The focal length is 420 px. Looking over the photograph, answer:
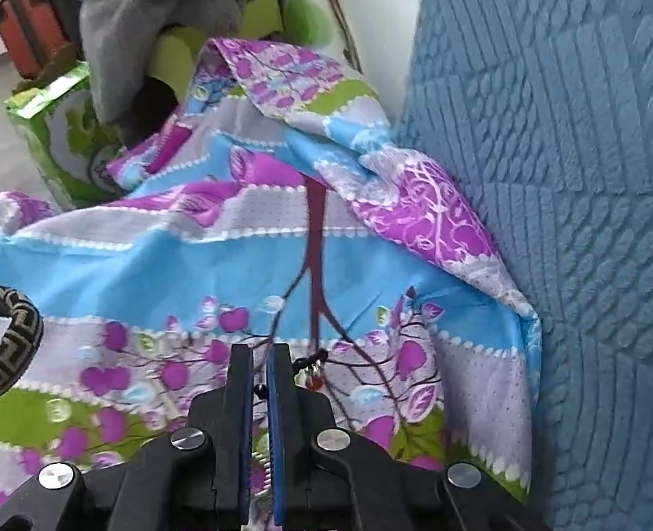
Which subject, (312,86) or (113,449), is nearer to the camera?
(113,449)

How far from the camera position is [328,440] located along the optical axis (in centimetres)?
8.0

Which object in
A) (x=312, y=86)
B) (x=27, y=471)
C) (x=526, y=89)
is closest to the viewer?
(x=526, y=89)

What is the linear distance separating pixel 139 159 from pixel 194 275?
1.139 ft

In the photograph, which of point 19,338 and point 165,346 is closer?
point 19,338

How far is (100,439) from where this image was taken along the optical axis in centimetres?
21.4

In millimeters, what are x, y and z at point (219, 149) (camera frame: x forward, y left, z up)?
(429, 113, 125)

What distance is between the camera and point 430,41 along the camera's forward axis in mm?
225

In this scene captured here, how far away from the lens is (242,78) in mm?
460

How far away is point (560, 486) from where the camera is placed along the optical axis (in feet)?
0.522

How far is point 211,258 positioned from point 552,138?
229 mm

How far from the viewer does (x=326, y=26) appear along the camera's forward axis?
593 millimetres

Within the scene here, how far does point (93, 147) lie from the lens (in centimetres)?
70.1

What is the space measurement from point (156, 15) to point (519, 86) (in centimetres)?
44.8

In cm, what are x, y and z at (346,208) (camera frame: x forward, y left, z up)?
(29.7, -1.5, 4.0)

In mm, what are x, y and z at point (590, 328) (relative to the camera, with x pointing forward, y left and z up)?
(151, -113, -27)

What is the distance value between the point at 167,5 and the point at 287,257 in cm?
37.6

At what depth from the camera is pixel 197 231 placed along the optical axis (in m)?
0.297

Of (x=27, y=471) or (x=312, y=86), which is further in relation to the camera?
(x=312, y=86)

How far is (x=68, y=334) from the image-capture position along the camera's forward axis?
9.80 inches

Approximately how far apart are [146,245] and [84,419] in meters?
0.130

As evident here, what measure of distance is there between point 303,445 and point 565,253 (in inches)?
5.65

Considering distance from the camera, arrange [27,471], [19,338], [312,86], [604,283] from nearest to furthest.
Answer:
[19,338], [604,283], [27,471], [312,86]
